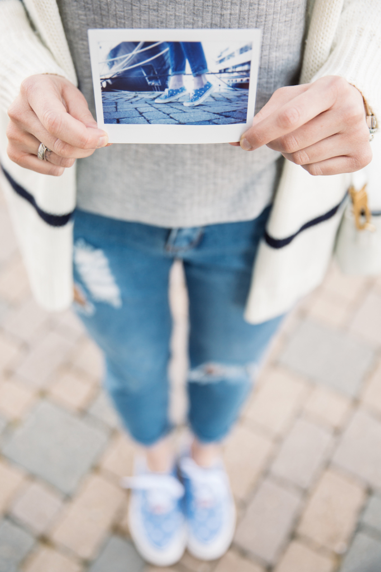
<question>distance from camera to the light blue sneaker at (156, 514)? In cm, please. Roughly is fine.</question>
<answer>That's 115cm.</answer>
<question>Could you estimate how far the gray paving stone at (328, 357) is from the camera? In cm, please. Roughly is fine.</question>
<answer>137cm.</answer>
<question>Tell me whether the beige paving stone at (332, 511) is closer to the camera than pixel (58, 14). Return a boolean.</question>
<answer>False</answer>
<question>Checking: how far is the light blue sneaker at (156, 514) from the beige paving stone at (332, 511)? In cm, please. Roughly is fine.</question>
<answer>It comes to 30cm.</answer>
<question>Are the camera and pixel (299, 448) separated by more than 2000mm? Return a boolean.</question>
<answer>False</answer>
